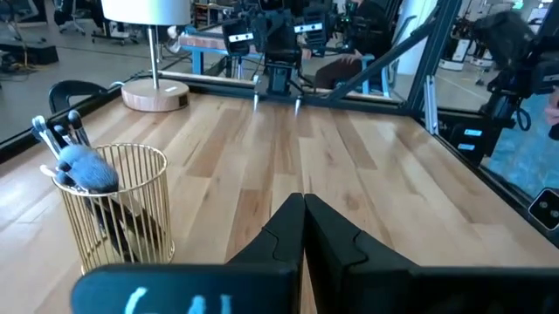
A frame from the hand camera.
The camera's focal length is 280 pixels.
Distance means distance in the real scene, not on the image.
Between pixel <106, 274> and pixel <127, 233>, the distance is 8.2 inches.
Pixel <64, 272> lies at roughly 9.9 inches from the camera.
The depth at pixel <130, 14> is 19.7 inches.
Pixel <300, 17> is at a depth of 19.8 inches.
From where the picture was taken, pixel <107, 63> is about 159.3 inches away.
